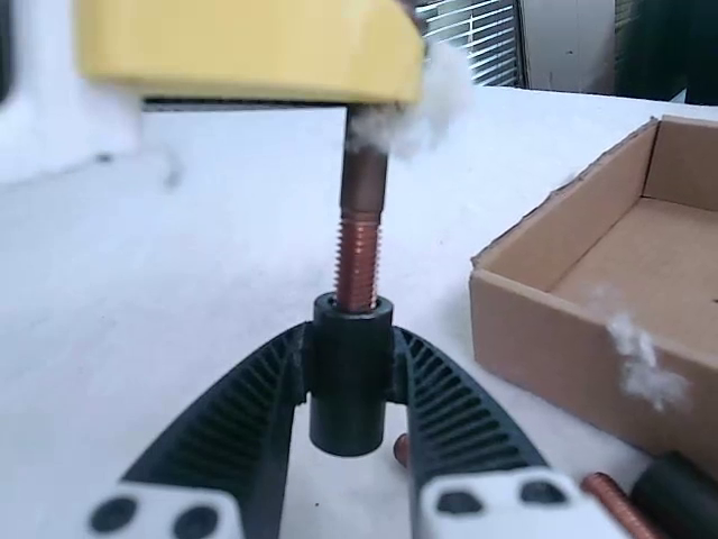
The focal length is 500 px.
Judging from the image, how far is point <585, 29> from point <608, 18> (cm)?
Around 10.6 centimetres.
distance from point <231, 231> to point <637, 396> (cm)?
My estimate is 23.1 centimetres.
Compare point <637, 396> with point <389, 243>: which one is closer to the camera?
Looks like point <637, 396>.
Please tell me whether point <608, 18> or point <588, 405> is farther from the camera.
It's point <608, 18>.
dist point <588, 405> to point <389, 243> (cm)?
14.0 centimetres or so.
